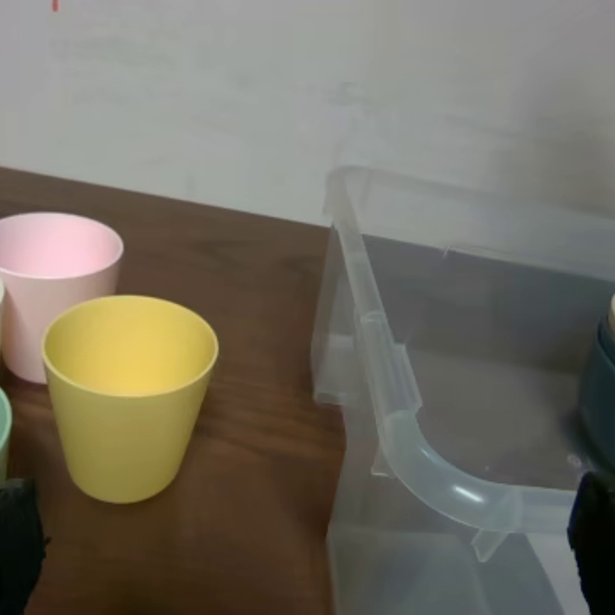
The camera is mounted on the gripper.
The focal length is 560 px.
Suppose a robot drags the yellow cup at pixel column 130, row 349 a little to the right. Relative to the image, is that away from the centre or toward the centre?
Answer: toward the centre
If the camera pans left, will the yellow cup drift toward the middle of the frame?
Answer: yes
